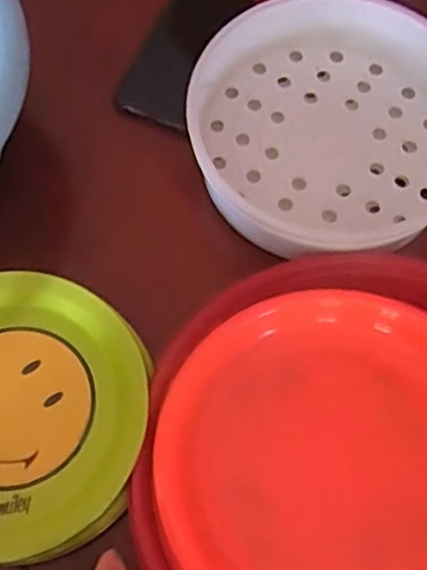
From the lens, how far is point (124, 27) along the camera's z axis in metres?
0.741

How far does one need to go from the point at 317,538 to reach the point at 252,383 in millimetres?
109

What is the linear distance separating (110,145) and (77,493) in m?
0.301

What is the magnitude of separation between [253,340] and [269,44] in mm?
278

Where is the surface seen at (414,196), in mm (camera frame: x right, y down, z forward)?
(160, -70, 540)

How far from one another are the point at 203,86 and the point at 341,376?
25.7cm

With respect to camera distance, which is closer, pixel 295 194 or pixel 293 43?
pixel 295 194

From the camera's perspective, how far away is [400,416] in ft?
1.454

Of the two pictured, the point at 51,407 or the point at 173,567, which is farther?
the point at 51,407

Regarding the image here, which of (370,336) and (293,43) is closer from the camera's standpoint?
(370,336)

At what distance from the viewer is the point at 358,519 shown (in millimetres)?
422

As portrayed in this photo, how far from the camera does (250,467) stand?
0.431 m

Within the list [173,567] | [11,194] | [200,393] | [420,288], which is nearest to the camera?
[173,567]

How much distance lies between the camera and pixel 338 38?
1.954ft

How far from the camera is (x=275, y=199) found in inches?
20.75

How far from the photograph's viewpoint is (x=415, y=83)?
580 millimetres

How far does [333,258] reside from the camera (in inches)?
19.27

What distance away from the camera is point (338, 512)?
425 millimetres

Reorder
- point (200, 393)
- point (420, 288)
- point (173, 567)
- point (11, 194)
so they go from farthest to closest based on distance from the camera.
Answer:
point (11, 194)
point (420, 288)
point (200, 393)
point (173, 567)

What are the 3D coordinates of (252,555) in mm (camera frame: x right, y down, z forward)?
(25, 173, 405)

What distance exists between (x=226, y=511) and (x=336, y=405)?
0.105 meters

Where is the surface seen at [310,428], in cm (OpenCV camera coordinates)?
(6.6, 9.8, 44.4)

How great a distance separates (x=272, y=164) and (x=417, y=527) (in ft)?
0.963
